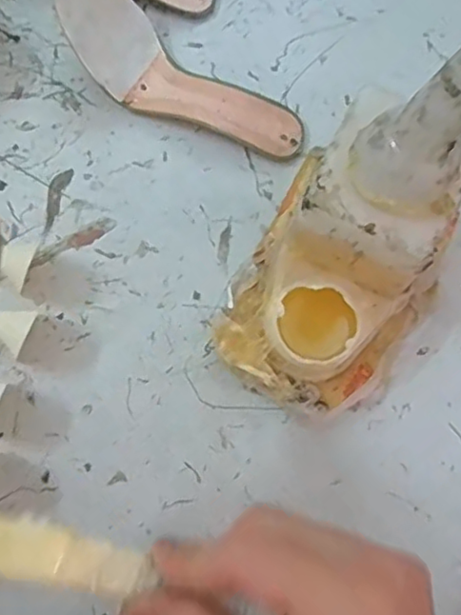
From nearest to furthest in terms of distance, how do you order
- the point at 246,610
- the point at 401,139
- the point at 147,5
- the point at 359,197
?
the point at 246,610 < the point at 401,139 < the point at 359,197 < the point at 147,5

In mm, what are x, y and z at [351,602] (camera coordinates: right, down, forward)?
(37, 90, 193)

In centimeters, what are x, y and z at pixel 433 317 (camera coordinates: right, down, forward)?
(17.6, 0.9, 55.8)

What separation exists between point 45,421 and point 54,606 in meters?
0.142

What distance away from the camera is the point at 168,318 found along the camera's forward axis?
54.3cm

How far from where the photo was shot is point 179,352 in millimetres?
536

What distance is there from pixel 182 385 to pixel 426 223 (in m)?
0.230

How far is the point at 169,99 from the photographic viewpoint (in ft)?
1.923

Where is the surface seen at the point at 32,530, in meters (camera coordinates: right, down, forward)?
(-0.069, 0.078, 0.216)

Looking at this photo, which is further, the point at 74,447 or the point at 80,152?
the point at 80,152

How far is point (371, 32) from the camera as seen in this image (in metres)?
0.636

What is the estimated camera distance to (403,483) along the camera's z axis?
51.5 centimetres

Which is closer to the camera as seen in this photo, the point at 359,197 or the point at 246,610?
the point at 246,610

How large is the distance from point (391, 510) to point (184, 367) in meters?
0.203

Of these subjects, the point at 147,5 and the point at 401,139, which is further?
the point at 147,5

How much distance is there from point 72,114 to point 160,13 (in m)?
0.138

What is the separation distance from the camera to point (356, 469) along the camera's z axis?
51.6 centimetres

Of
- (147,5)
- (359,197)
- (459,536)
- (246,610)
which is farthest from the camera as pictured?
(147,5)

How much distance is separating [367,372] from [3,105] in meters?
0.412

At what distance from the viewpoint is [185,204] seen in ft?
1.878

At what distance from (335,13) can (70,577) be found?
0.594m

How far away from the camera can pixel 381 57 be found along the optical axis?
0.627 metres

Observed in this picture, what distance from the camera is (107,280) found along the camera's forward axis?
54.9 centimetres
